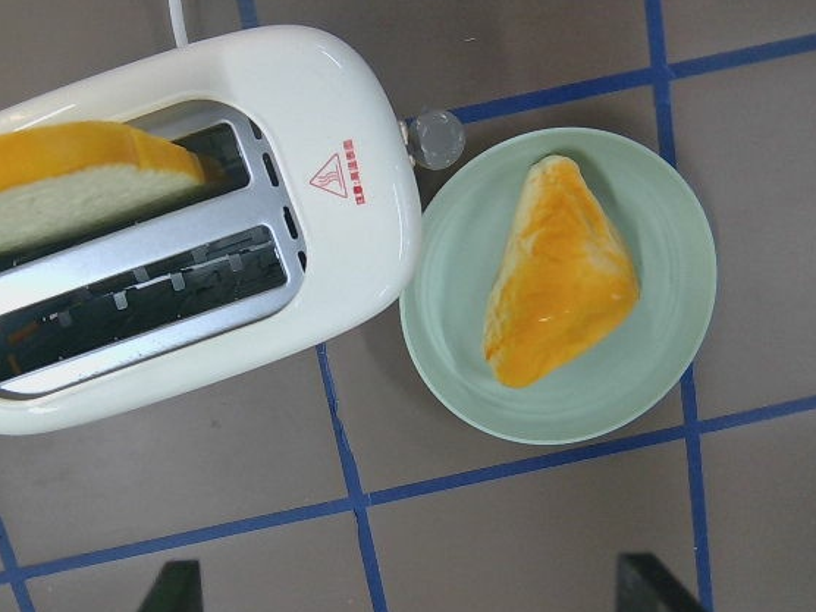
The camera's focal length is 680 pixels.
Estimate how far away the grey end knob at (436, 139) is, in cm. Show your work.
True size ~ 2.4 cm
Edges: (428, 112), (446, 167)
Size in pixels = sqrt((446 - 428)**2 + (167 - 112)**2) = 58 px
Depth = focal length * true size / size in pixels = 680 * 2.4 / 58 = 28.1 cm
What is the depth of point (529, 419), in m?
0.45
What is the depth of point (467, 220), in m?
0.42
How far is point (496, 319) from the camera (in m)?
0.41
